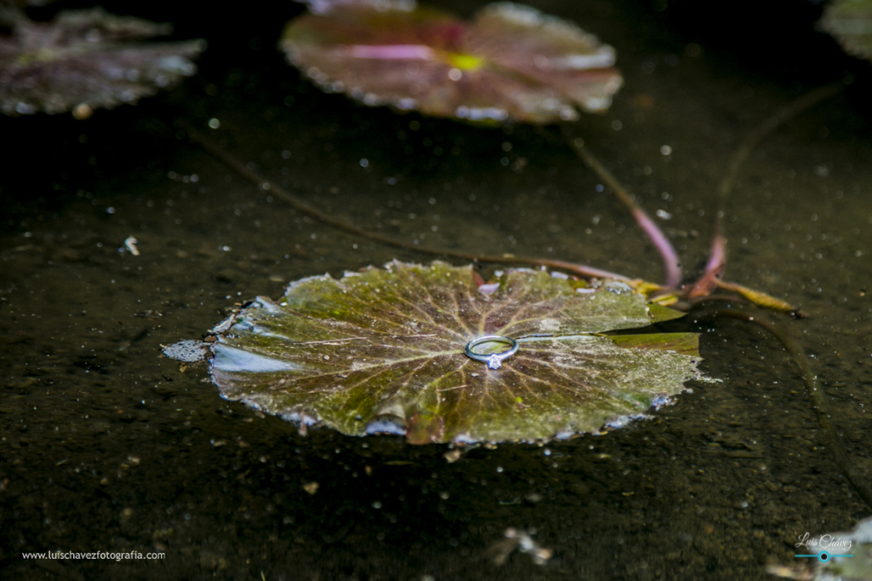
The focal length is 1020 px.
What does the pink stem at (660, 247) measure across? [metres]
It's about 0.007 metres across.
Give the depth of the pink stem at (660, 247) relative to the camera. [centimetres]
Around 46.9 centimetres.
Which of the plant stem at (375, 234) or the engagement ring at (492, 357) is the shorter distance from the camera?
That's the engagement ring.
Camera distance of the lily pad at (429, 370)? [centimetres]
35.1 centimetres.
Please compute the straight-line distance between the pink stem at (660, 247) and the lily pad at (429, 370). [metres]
About 0.165 metres, straight-line.
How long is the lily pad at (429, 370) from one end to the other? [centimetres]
I'd put the lily pad at (429, 370) at 16.9 centimetres.
